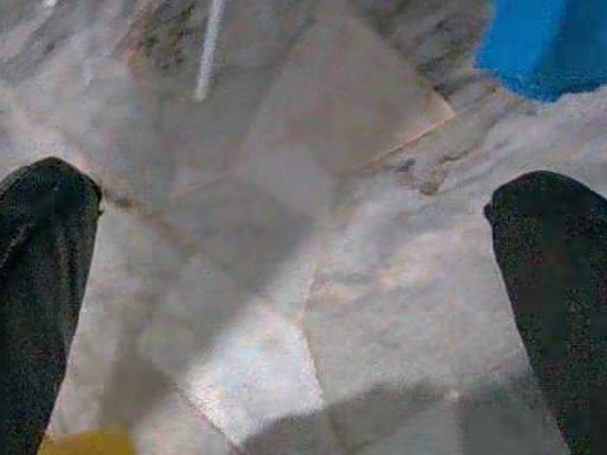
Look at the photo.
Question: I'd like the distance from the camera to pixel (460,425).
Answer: around 69.8 cm

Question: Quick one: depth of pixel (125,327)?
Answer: around 77.5 cm

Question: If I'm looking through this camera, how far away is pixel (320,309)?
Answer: around 77.0 cm

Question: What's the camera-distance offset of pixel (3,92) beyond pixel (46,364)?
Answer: around 88.2 cm

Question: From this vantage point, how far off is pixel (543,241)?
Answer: around 9.0 cm

